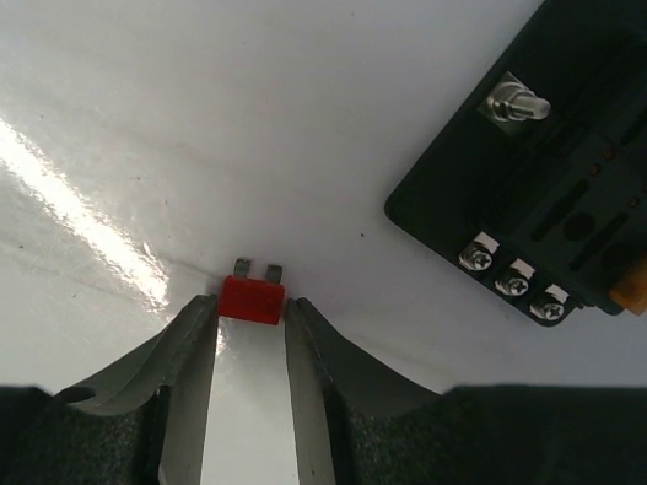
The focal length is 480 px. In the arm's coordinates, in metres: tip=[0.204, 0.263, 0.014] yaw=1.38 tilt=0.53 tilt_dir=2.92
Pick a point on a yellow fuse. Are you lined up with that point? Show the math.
Yellow fuse: pixel (631, 291)
Spot straight below the gripper: (241, 307)
Offset right in the picture ~ 0.102 m
Offset up in the picture ~ 0.015 m
Picture right, in the arm's axes = (cos(yaw), sin(yaw)) = (cos(1.38), sin(1.38)) = (0.190, 0.982)
Picture up, in the arm's axes = (-sin(yaw), cos(yaw)) = (-0.982, 0.190)
Move = offset right * picture right + offset up * picture up = 0.102 * (0.190, 0.982) + 0.015 * (-0.982, 0.190) = (0.005, 0.103) m
New position = tip + move = (0.204, 0.263) + (0.005, 0.103) = (0.209, 0.366) m
Length of the move = sqrt(0.005**2 + 0.103**2) = 0.103 m
Lined up (within 0.02 m)? 0.103 >= 0.02, so no
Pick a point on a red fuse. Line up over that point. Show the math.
Red fuse: pixel (247, 300)
Spot straight below the gripper: (241, 307)
Offset right in the picture ~ 0.002 m
Offset up in the picture ~ 0.004 m
Picture right, in the arm's axes = (cos(yaw), sin(yaw)) = (cos(1.38), sin(1.38)) = (0.190, 0.982)
Picture up, in the arm's axes = (-sin(yaw), cos(yaw)) = (-0.982, 0.190)
Move = offset right * picture right + offset up * picture up = 0.002 * (0.190, 0.982) + 0.004 * (-0.982, 0.190) = (-0.004, 0.003) m
New position = tip + move = (0.204, 0.263) + (-0.004, 0.003) = (0.200, 0.266) m
Length of the move = sqrt((-0.004)**2 + 0.003**2) = 0.005 m
Already lined up (within 0.02 m)? 0.005 < 0.02, so yes
